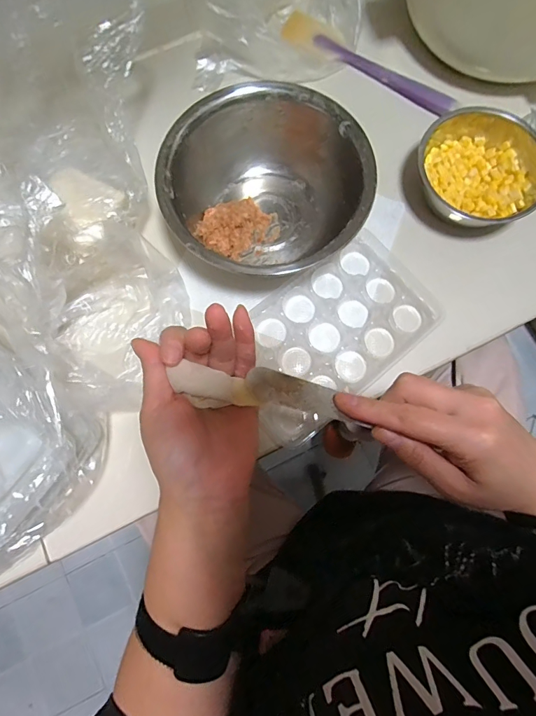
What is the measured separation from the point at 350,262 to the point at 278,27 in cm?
35.5

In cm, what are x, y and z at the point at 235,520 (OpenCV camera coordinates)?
(-2.1, 10.3, 24.8)

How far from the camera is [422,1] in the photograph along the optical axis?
47.7 cm

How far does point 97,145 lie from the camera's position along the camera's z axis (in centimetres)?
43.9

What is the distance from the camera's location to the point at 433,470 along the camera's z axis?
240 mm

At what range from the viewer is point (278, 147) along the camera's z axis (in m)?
0.459

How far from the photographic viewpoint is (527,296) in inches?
28.98

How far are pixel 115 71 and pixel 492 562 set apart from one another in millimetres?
526

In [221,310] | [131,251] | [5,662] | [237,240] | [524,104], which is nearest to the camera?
[221,310]

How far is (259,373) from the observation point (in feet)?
0.814

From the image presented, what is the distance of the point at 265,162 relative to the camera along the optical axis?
47.2 centimetres

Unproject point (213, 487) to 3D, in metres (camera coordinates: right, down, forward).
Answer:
(-0.033, 0.078, 0.236)

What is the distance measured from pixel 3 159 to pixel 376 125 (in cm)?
46.2

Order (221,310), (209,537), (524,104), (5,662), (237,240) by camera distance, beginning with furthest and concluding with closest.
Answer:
(5,662) > (524,104) > (237,240) > (209,537) > (221,310)

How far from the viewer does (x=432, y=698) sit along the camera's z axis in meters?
0.178

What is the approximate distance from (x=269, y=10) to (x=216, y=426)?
0.578 m

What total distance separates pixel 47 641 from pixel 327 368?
3.907 ft

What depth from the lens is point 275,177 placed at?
471mm

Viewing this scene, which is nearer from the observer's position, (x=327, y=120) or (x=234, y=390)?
(x=234, y=390)

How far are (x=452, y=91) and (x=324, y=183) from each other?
24.0 centimetres

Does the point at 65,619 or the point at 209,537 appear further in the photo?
the point at 65,619

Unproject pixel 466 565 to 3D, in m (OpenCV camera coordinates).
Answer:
(0.127, 0.132, 0.250)

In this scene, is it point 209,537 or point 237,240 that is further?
point 237,240
